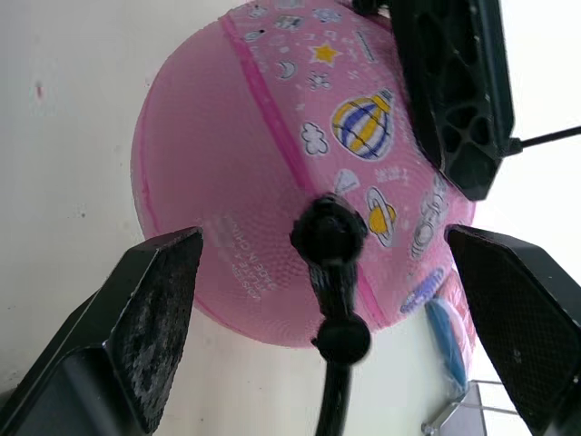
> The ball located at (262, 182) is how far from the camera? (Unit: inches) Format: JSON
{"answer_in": 4.0}
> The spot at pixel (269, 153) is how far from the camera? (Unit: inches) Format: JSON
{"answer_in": 3.9}
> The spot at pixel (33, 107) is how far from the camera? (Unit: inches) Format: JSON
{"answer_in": 7.0}
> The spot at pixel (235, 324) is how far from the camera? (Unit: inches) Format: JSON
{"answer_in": 5.0}
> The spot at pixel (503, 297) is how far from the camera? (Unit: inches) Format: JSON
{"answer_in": 2.9}
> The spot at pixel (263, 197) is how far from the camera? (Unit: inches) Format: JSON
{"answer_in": 4.0}
